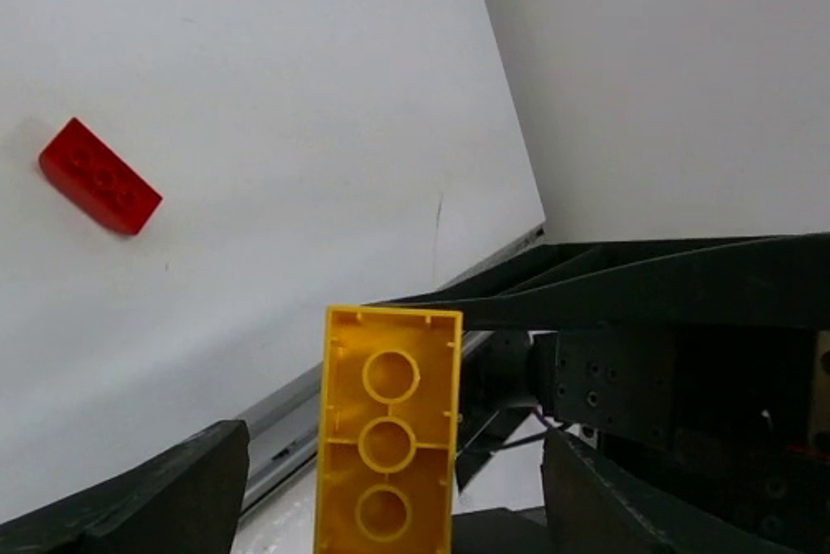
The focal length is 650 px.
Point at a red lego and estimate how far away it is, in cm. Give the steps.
Pixel: (80, 166)
Endpoints: (77, 205), (120, 159)
Size in pixels = sqrt((120 - 77)^2 + (205 - 159)^2) = 63 px
True size ≈ 3.6 cm
Depth = focal length * true size / size in pixels = 650 * 3.6 / 63 = 37.1 cm
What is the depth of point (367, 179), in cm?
57.8
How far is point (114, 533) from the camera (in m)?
0.085
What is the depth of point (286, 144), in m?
0.505
